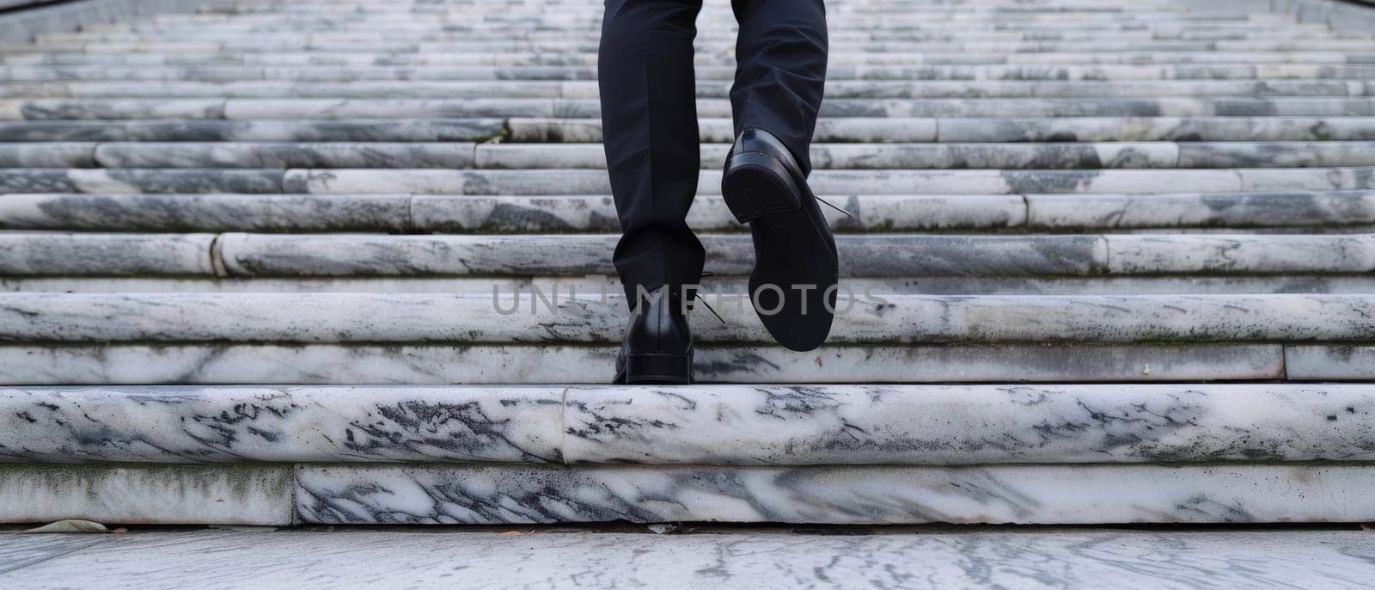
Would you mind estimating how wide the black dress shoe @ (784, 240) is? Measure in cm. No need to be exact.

about 9 centimeters

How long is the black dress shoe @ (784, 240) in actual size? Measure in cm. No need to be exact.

about 27 centimeters

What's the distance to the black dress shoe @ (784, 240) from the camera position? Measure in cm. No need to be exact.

about 104 centimeters

